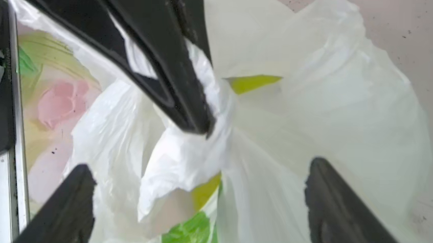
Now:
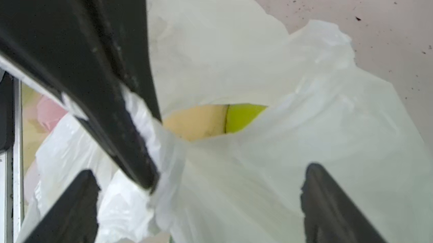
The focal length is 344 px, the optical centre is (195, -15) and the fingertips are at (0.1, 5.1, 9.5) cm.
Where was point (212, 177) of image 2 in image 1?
[247, 131]
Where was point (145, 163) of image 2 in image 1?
[203, 108]
